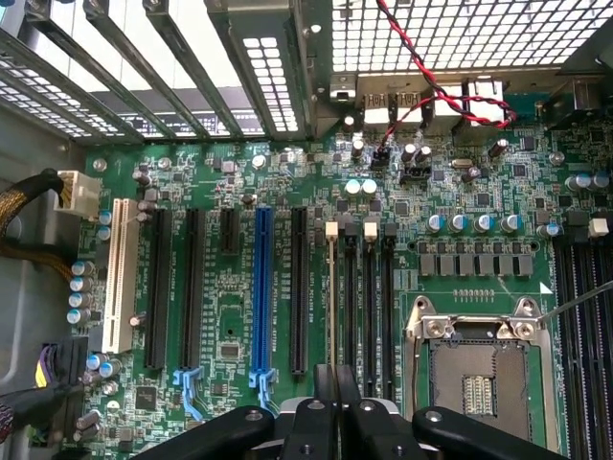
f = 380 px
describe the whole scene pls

The camera looks into an open computer case with a green motherboard full of slots, capacitors and chips. A processor socket with a metal frame is at the lower right, and cables come in from the left side. Black gripper fingers are at the bottom, and bright light shines through the perforated metal at the top.

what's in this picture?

A green computer motherboard inside a metal case, with a black gripper reaching in from the bottom edge.

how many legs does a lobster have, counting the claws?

A lobster has ten legs, counting its claws.

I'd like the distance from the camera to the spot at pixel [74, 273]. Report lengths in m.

0.218

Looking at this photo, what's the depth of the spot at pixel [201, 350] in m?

0.214

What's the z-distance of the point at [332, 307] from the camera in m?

0.206

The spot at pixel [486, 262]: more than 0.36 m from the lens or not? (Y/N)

N.

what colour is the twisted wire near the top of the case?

It's red and black.

